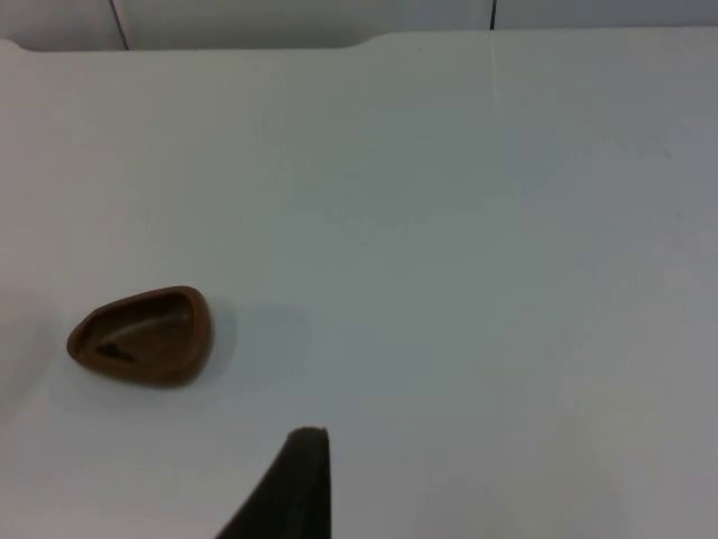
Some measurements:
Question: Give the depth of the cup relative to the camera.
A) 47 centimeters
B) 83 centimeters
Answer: A

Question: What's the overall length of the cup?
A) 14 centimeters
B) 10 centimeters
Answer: B

